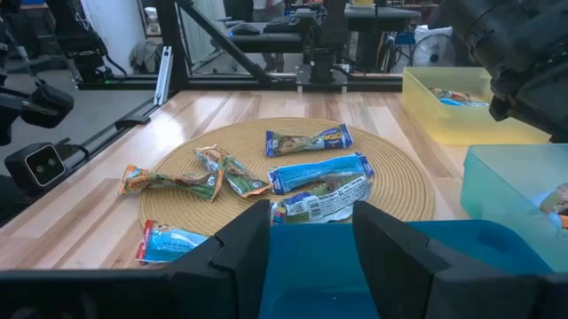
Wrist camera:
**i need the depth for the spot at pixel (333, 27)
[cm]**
62.3 cm.

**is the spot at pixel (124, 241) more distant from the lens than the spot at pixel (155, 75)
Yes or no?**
No.

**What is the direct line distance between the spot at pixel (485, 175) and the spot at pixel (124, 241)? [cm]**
37.2 cm.

